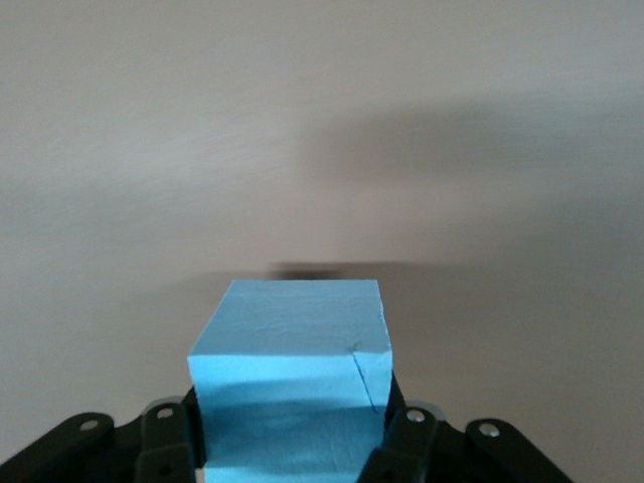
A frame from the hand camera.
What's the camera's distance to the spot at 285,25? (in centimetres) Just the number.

16.5

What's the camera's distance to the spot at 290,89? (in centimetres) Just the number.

17.0

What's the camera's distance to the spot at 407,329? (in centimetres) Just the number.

19.3

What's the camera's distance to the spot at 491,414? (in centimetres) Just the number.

20.1

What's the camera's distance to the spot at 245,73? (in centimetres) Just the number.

17.0

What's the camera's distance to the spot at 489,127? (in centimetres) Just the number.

16.9

